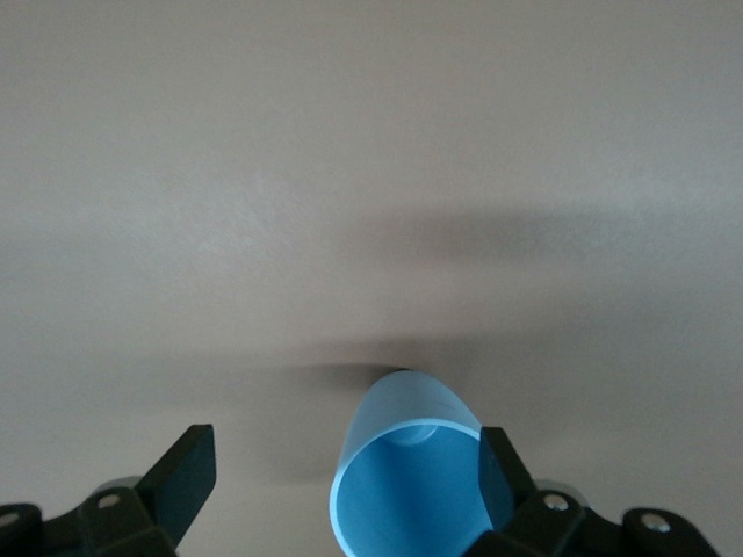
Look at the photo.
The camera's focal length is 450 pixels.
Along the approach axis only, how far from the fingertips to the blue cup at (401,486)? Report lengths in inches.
2.6 in
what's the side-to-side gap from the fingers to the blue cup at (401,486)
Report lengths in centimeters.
right: 2.4 cm
